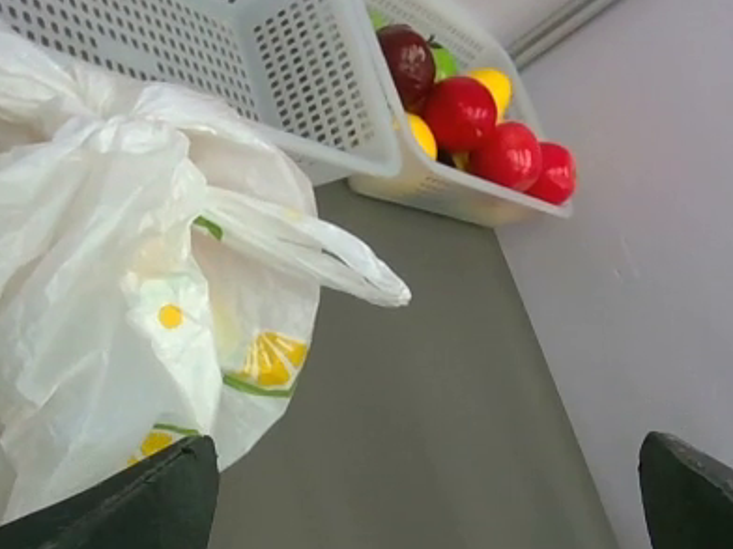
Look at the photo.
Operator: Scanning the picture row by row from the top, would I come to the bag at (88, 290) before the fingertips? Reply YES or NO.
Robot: YES.
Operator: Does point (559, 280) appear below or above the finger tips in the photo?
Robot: In the photo, point (559, 280) is above the finger tips.
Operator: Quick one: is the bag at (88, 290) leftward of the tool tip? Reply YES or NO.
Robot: YES
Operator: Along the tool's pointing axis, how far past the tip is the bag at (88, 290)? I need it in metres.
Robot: 0.136 metres ahead.
